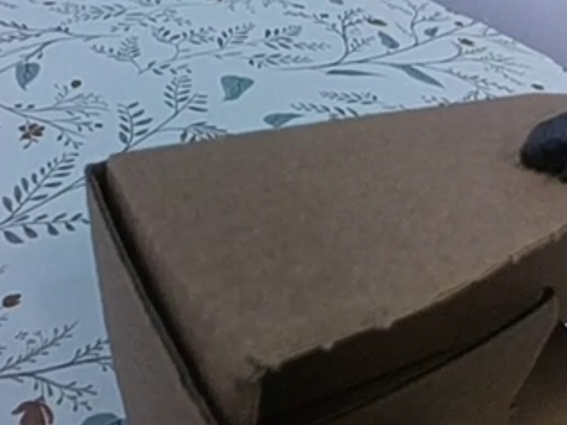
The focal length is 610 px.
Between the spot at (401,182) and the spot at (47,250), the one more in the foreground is the spot at (401,182).
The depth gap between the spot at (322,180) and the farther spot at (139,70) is 24.7 centimetres.
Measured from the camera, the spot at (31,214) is 23.0 centimetres away.
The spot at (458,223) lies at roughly 7.7 centimetres from the camera.
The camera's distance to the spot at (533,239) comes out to 7.2 centimetres.
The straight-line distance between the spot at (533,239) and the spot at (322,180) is 3.1 centimetres.
